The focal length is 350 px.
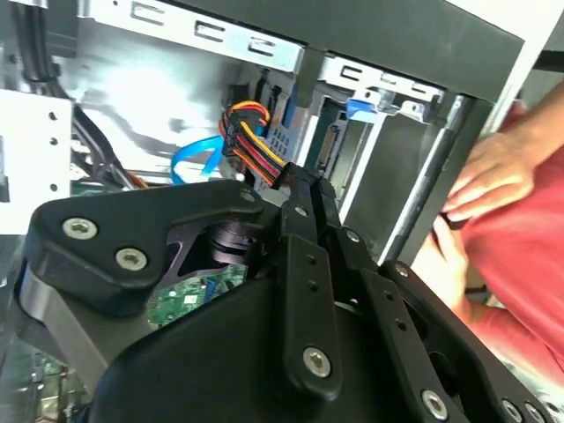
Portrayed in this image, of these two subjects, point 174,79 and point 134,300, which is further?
point 174,79

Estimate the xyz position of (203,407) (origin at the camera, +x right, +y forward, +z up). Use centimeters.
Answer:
(-1.2, 5.4, -3.1)

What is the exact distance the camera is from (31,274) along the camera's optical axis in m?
0.07

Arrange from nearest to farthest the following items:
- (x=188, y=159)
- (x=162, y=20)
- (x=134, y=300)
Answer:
(x=134, y=300) < (x=162, y=20) < (x=188, y=159)

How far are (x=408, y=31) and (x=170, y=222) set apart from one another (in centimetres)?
14.5

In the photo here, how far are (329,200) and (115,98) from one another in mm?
224

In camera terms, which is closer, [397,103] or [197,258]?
[197,258]

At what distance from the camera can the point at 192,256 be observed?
10.5 centimetres

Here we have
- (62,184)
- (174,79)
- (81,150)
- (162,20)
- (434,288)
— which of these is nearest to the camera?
(162,20)

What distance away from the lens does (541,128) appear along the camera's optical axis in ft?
1.58

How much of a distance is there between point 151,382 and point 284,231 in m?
0.06

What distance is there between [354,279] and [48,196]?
12.9 cm

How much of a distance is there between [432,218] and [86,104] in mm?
275

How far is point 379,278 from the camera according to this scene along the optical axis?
0.10 meters

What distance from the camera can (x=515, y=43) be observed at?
190mm

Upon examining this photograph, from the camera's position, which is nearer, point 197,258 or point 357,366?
point 357,366

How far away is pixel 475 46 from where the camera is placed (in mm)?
181

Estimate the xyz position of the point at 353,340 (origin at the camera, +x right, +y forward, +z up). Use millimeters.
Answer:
(17, 81, -30)

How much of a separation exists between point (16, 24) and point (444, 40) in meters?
0.18

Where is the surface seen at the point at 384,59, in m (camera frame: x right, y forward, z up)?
(0.049, 0.165, 0.071)

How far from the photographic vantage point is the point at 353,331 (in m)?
0.08

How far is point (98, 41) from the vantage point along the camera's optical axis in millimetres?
258

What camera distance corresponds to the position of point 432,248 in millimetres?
487
